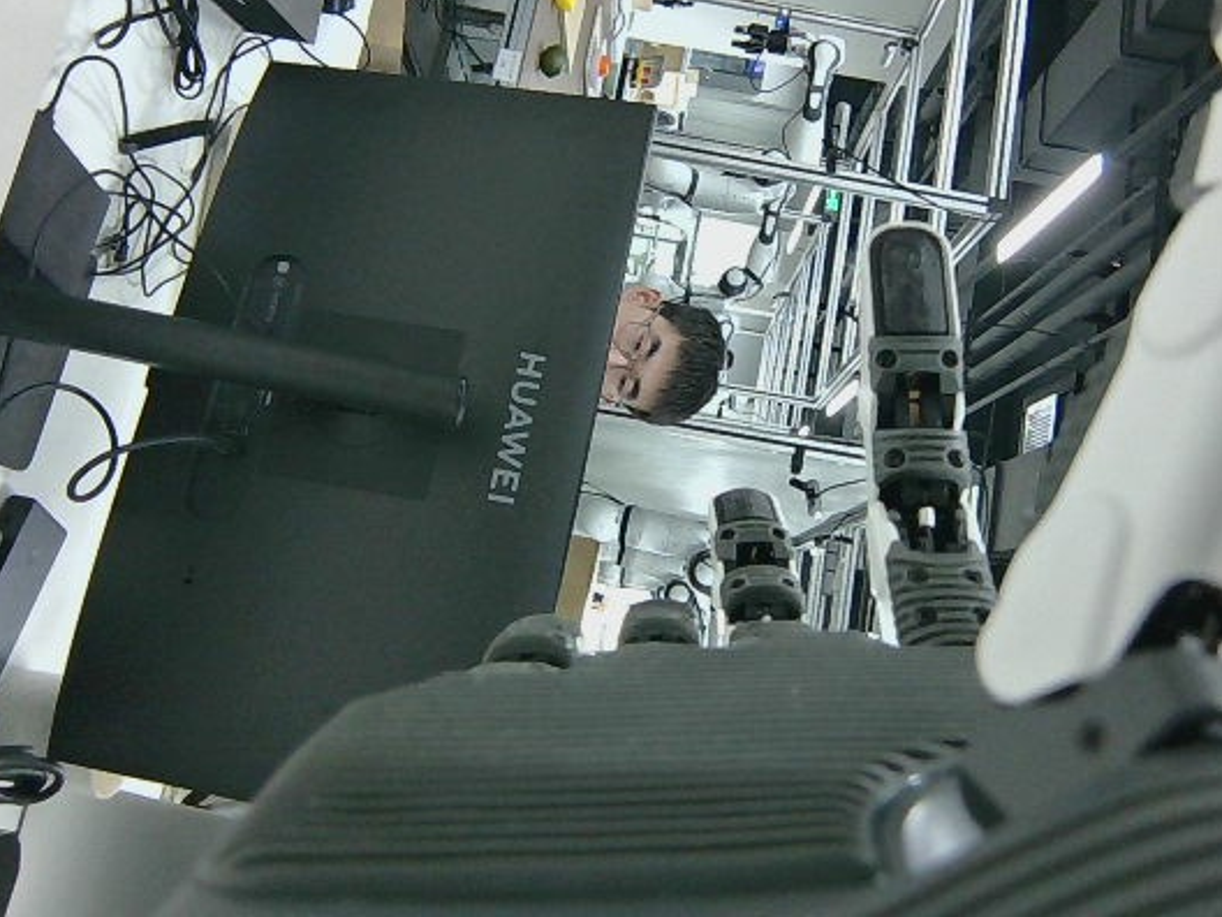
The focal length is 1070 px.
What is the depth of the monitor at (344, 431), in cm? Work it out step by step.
Actual size ≈ 31.8 cm
Edge pixels: (149, 388), (578, 483)
Size in pixels = √((578 - 149)² + (483 - 388)²) = 439 px
Distance = focal length · actual size / size in pixels = 1070 · 31.8 / 439 = 77.5 cm
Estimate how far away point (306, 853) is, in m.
0.117
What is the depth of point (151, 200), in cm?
89.0
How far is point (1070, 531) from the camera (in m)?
0.106
